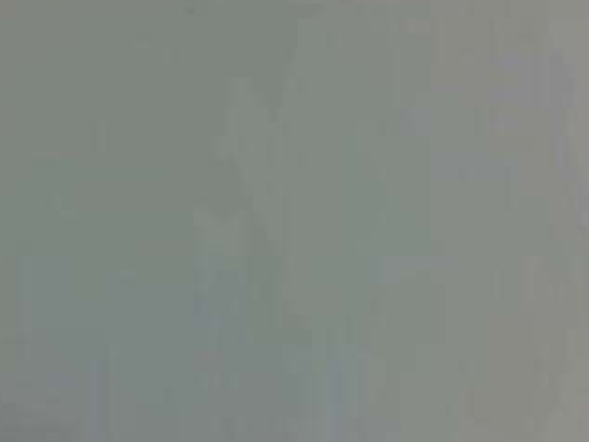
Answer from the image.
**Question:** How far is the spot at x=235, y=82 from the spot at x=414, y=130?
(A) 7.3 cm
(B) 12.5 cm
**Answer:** (A) 7.3 cm

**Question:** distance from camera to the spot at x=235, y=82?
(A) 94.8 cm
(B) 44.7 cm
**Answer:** (B) 44.7 cm

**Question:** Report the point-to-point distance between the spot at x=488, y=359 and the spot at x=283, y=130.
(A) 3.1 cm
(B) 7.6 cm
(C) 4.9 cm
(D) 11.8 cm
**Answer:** (D) 11.8 cm

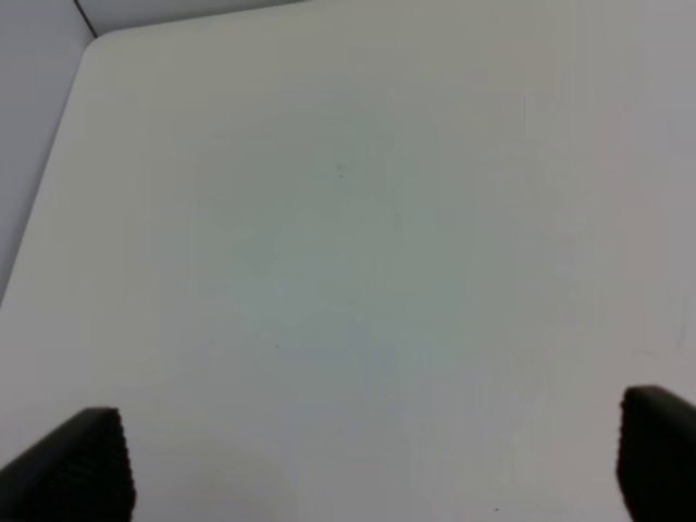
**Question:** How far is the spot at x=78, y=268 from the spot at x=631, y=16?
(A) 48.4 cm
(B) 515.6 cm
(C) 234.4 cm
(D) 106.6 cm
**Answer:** (A) 48.4 cm

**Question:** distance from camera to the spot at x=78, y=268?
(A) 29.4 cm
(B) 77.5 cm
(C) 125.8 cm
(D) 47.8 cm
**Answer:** (D) 47.8 cm

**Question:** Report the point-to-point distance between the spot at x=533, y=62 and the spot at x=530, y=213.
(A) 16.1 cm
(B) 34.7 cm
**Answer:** (A) 16.1 cm

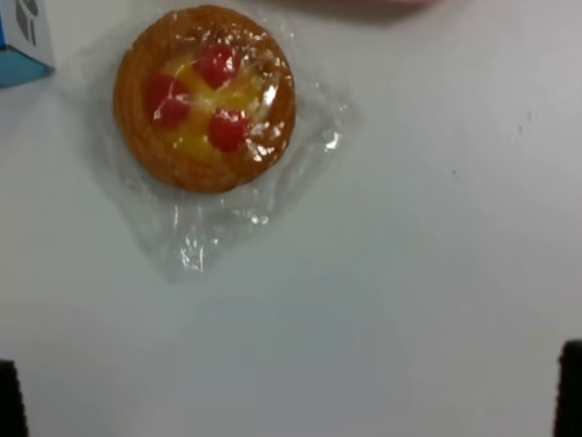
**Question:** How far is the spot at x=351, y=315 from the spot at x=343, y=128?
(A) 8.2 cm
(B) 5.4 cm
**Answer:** (A) 8.2 cm

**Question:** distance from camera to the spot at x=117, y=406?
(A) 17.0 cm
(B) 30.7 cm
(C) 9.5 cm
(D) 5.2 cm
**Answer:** (B) 30.7 cm

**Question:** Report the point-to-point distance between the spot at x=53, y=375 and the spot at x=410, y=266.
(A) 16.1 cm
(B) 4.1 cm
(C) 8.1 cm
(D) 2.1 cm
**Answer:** (A) 16.1 cm

